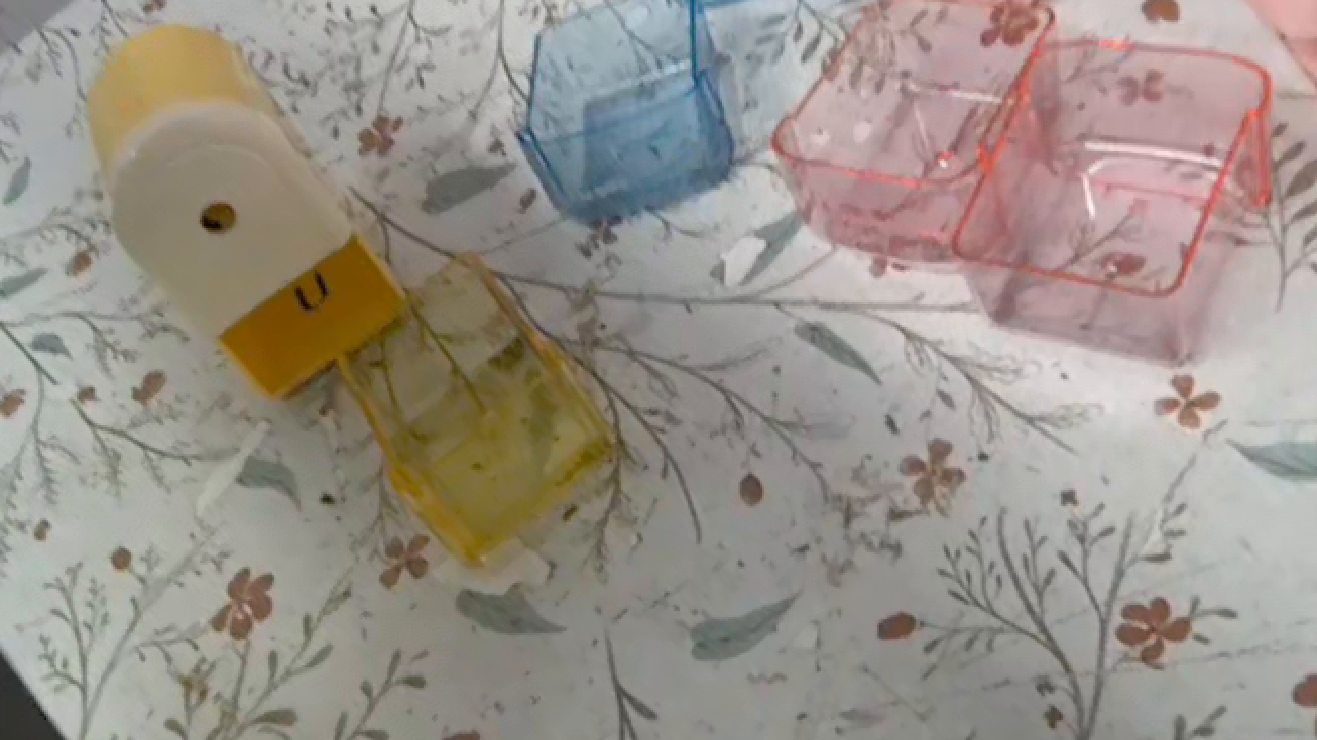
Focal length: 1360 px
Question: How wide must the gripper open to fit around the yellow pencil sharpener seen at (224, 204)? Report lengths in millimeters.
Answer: 48 mm

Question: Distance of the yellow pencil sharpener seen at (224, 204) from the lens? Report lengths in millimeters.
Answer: 341 mm

